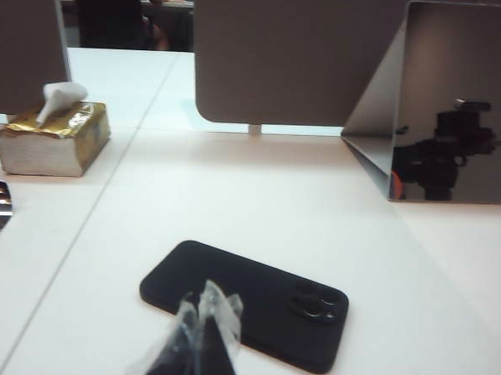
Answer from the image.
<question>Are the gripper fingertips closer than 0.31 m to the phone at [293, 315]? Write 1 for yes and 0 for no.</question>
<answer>1</answer>
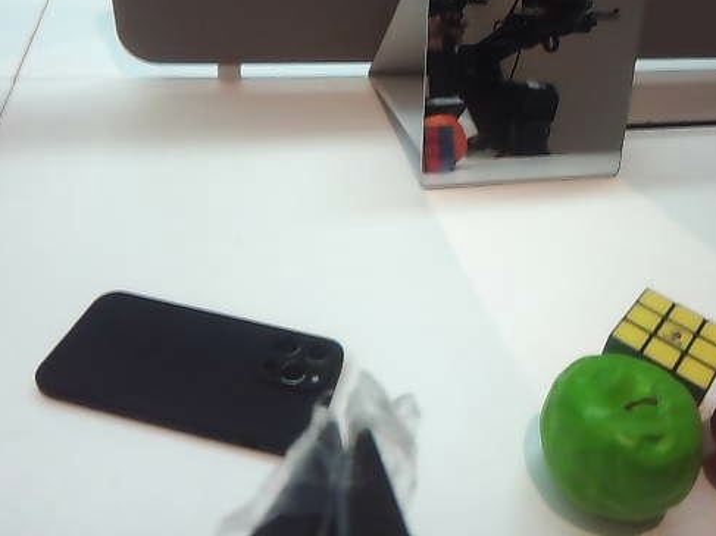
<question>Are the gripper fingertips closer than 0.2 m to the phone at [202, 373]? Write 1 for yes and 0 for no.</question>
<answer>0</answer>
